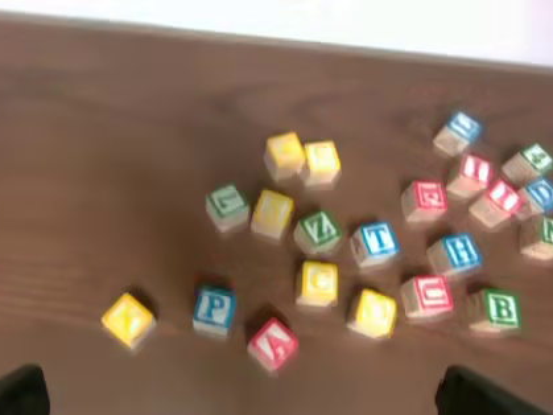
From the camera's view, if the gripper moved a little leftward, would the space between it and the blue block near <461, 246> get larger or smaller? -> larger
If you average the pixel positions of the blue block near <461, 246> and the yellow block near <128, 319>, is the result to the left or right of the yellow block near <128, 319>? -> right
